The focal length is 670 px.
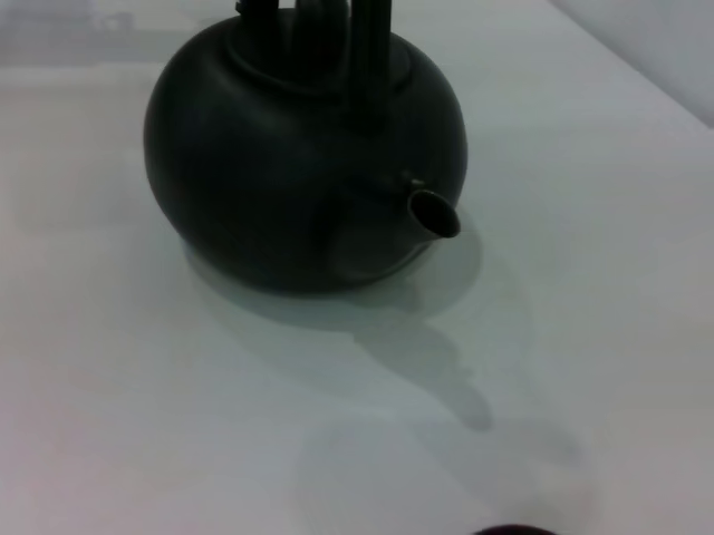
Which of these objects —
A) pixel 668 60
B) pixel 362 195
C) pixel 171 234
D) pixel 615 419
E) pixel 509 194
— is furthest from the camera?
pixel 668 60

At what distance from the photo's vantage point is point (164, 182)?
251 millimetres

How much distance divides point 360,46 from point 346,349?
0.372 ft

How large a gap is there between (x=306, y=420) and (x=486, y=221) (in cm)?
15.1

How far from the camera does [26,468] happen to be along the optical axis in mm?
212

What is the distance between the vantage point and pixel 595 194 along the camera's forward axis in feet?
1.21

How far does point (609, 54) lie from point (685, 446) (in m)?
0.35

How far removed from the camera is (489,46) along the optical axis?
1.623ft

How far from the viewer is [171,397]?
0.779ft

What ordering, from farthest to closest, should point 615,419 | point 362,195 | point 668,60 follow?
point 668,60 → point 615,419 → point 362,195

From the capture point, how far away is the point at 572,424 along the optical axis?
25.2 centimetres

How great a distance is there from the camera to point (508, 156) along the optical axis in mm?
385

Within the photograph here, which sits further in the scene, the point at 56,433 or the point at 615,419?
the point at 615,419

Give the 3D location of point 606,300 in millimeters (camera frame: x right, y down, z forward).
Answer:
(108, 14, 305)

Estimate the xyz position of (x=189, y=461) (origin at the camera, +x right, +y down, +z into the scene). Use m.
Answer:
(-0.057, 0.063, 0.220)

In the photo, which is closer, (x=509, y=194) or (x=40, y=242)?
(x=40, y=242)

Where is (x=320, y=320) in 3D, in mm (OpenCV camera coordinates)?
(-18, 21, 273)

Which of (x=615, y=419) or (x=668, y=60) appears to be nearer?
(x=615, y=419)

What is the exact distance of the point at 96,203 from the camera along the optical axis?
0.31 m

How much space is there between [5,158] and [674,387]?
314mm

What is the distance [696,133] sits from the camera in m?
0.44

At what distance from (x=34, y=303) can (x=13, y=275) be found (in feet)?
0.06

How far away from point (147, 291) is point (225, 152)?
7.5 cm
